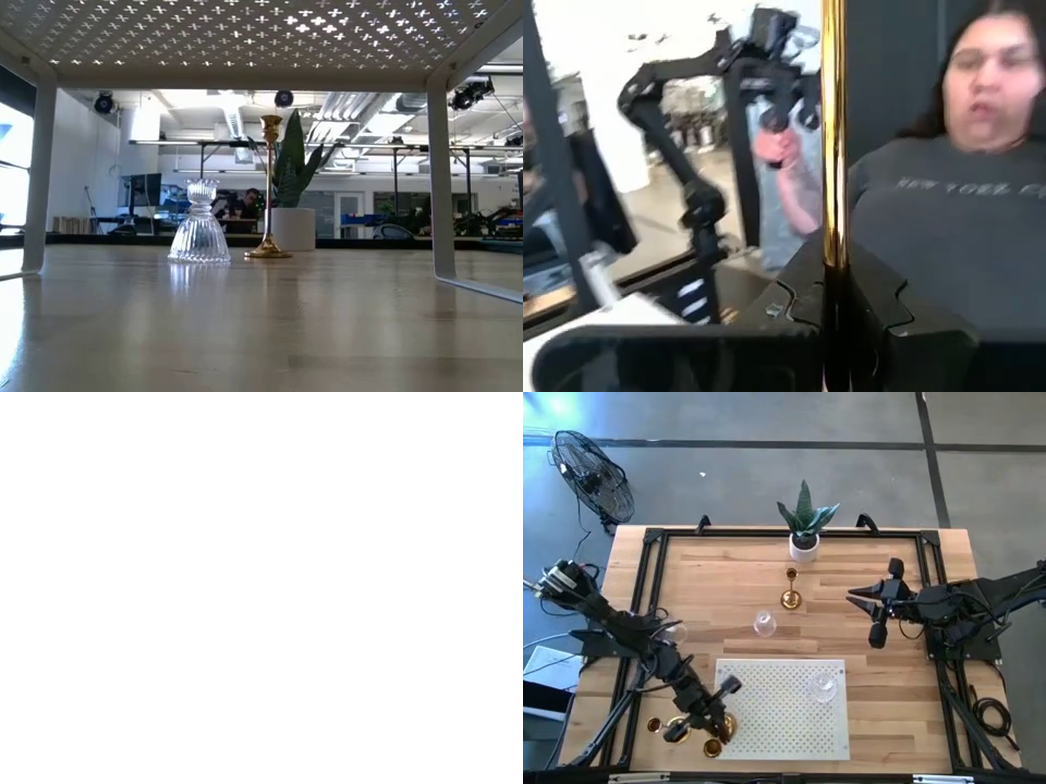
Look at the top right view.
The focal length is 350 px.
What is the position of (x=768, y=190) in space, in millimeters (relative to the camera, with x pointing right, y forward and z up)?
(-104, 2380, 40)

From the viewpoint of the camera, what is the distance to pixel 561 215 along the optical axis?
55.1cm

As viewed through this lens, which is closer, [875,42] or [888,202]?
[888,202]

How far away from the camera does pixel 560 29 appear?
386.1 centimetres

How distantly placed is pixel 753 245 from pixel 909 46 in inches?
71.45

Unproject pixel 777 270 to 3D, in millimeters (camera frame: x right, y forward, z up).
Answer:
(-48, 2457, -520)

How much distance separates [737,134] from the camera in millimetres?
2702

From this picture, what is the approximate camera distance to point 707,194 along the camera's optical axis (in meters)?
0.721

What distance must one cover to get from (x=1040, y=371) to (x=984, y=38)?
60.6cm

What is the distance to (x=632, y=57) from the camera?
4201 millimetres

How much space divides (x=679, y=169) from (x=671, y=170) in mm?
18

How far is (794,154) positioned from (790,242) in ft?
5.844

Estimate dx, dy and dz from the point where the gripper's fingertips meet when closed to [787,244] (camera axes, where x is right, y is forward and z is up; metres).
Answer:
(0.013, 2.231, -0.302)

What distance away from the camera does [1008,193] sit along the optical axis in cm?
48.9

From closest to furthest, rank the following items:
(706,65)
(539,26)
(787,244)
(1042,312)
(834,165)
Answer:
(834,165)
(1042,312)
(539,26)
(706,65)
(787,244)

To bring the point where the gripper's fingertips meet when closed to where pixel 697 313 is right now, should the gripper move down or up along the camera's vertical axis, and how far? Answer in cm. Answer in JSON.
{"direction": "down", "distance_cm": 21.8}

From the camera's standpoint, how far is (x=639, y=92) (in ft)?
2.304

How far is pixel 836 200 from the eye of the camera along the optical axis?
0.292 feet

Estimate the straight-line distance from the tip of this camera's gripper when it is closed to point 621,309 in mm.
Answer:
284

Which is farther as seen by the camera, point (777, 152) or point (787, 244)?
point (787, 244)

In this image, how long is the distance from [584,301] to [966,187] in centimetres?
63.4

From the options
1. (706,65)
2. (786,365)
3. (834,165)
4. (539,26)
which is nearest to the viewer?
(786,365)

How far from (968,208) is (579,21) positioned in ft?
15.349

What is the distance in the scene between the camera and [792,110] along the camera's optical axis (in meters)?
0.498

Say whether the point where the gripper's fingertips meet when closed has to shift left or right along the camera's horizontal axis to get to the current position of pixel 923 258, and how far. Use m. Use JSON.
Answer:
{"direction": "right", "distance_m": 0.194}

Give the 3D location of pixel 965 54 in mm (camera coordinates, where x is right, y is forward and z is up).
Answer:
(282, 539, 222)

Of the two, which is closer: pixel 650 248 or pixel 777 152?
pixel 777 152
